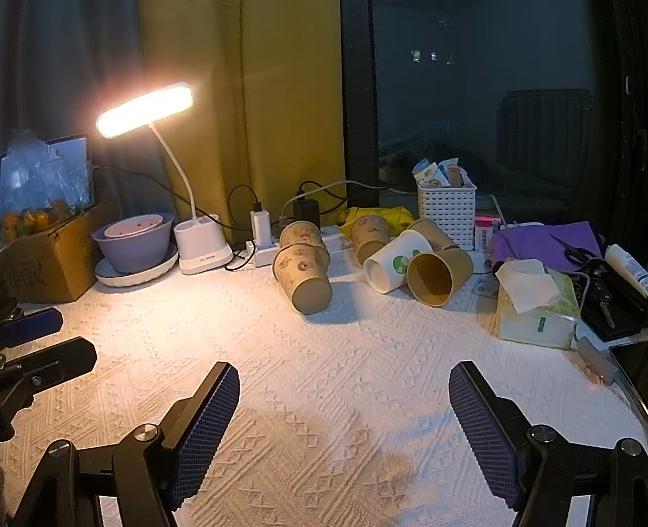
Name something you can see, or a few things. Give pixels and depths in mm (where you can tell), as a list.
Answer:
- bench [349,407]: 273 mm
- plain brown cup [438,270]

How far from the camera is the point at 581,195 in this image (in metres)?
0.787

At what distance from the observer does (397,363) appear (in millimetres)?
320

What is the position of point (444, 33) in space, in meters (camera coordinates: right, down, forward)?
(0.254, -0.505, 0.570)

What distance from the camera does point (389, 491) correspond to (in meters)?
0.191

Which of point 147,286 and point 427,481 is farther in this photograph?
point 147,286

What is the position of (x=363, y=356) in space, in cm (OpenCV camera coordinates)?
(4.0, 9.6, 33.6)

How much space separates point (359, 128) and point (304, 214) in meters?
0.207

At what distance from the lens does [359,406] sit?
273 millimetres

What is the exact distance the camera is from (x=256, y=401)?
28.9 centimetres

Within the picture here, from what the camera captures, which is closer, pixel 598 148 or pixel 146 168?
pixel 146 168

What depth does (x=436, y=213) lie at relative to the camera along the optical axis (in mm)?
543

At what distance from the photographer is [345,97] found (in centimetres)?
58.9

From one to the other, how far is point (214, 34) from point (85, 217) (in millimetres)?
407

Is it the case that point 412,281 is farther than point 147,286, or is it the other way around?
point 147,286

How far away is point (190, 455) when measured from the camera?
0.237ft

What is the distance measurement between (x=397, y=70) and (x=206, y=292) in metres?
0.556

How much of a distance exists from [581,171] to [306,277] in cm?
91.5
